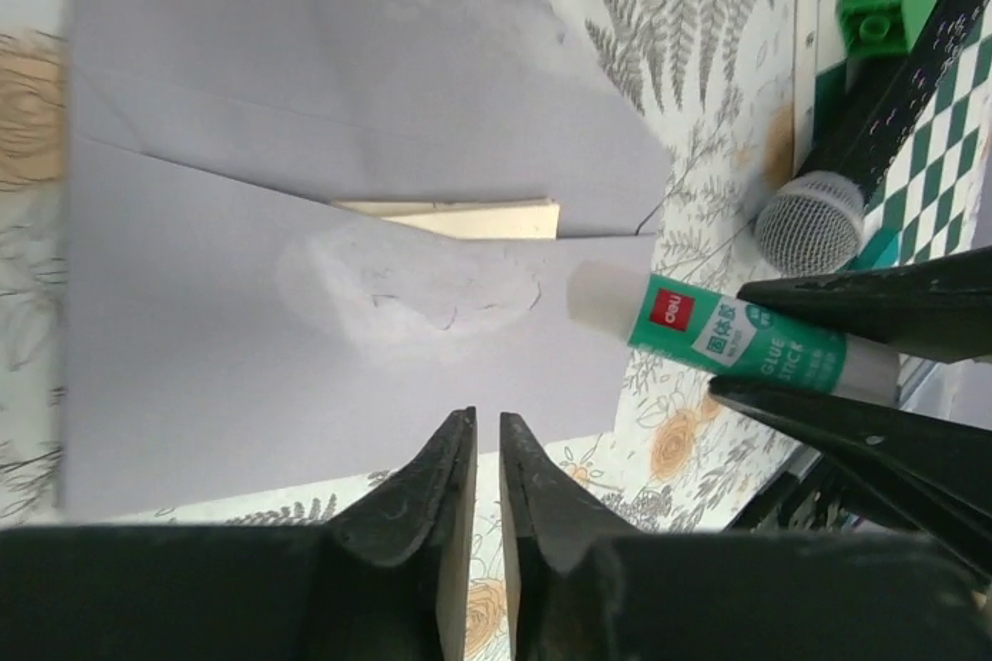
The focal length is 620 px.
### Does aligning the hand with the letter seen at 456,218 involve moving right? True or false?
false

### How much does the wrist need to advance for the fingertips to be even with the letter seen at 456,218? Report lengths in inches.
3.3

